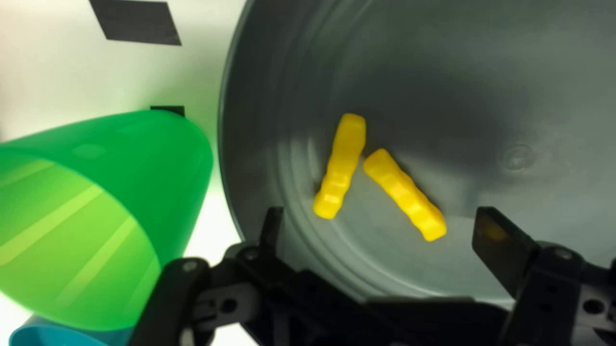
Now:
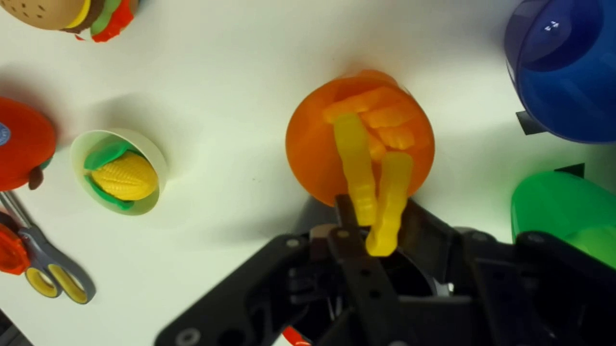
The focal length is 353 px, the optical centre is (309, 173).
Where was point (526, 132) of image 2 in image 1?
[107, 36]
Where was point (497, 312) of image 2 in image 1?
on the gripper
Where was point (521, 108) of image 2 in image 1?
out of view
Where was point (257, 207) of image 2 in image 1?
out of view
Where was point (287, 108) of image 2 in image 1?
out of view
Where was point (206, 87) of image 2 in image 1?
out of view
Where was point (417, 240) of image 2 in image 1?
on the gripper
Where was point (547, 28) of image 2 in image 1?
out of view
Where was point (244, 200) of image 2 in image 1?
out of view
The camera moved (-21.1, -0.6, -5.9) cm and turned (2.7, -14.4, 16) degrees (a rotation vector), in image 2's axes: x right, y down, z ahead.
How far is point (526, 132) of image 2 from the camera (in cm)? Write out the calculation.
Same point in image 1: (107, 36)
Lens distortion: small
Corrected for the turn = (107, 36) rotated by (-2.7, 14.4, -16) degrees = (190, 110)
Disparity in x = 190 - 526 = -336 px
Pixels from centre = 190 - 309 = -119 px
Depth = (focal length · move right - pixels from centre · move ahead) / disparity = (353 · (-21.1) - (-119) · (-5.9)) / (-336) = (-7448.3 - 702.1) / (-336) = -8150.4 / (-336) = 24.3 cm
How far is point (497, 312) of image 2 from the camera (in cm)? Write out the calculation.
Same point in image 1: it moves with the camera, so can't triangulate
Estimated depth ≈ 8.0 cm
